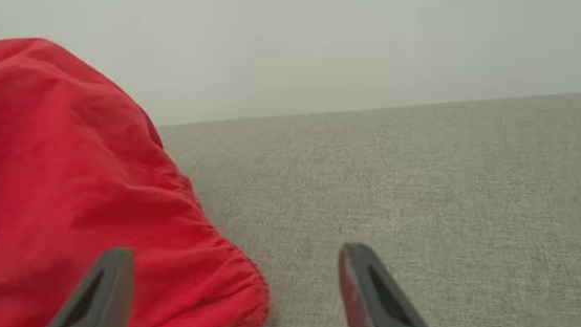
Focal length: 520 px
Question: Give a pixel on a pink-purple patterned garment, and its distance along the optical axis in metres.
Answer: I can't tell, because I don't see any pink-purple patterned garment.

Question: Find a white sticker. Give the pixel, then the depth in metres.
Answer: This image doesn't seem to have a white sticker in it.

Question: Between the surface at (574,166) and the surface at (557,74), which is further from where the shot was taken?
Answer: The surface at (557,74) lies farther out.

Question: Can the camera see the red garment right now? Return a boolean.
Answer: True

Question: Find the distance between the surface at (286,244) and the camera. Round it.
Answer: About 0.25 m from the camera.

